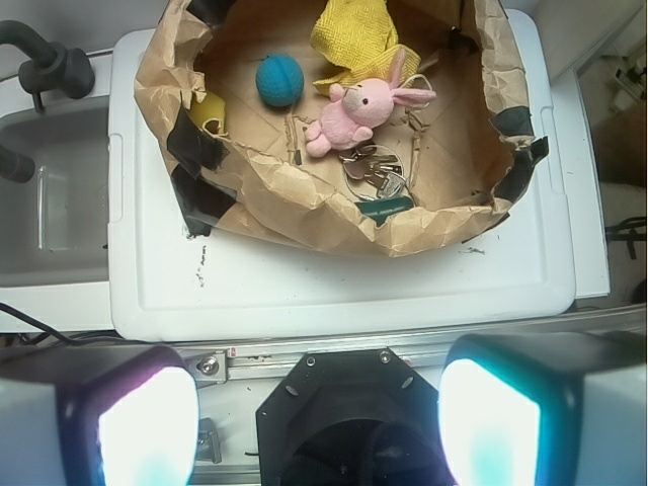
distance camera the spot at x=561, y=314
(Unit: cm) It's about 29.2 centimeters away.
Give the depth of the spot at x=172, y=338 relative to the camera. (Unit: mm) Its depth is about 291 millimeters.
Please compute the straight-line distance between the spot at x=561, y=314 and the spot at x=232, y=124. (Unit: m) About 0.350 meters.
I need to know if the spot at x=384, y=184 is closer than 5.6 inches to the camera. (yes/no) No
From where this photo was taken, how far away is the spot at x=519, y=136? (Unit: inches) Approximately 7.4 inches.
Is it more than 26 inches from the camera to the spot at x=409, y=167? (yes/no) No
